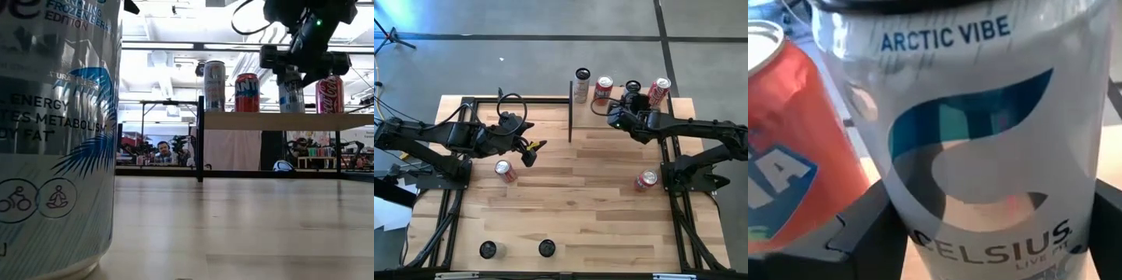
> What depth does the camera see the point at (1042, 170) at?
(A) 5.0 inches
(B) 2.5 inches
B
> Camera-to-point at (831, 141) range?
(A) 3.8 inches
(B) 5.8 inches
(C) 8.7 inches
B
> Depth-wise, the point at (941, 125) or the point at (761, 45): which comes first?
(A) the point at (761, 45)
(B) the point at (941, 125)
B
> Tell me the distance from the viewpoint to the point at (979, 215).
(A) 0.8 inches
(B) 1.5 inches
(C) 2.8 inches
C
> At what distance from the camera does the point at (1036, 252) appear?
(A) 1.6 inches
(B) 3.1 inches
B
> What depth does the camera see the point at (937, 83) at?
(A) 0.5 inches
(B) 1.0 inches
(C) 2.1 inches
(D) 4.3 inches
C
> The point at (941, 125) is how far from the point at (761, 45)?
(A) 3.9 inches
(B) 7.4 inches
A
